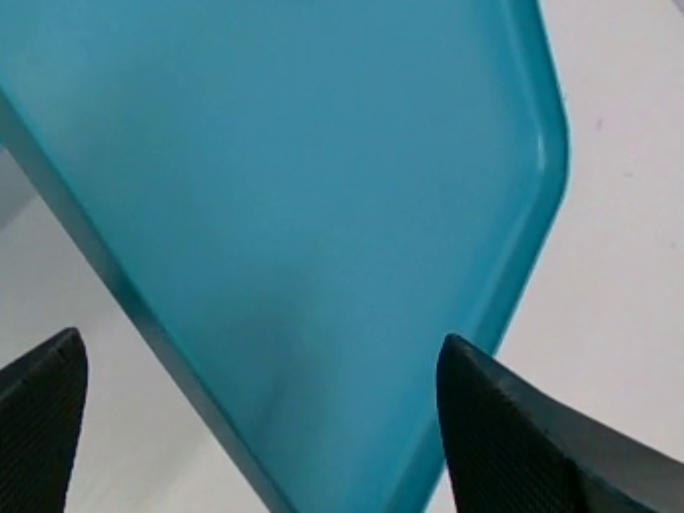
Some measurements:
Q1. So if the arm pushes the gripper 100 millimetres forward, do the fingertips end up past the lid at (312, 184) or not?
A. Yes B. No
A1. A

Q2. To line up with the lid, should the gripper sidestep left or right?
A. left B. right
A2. B

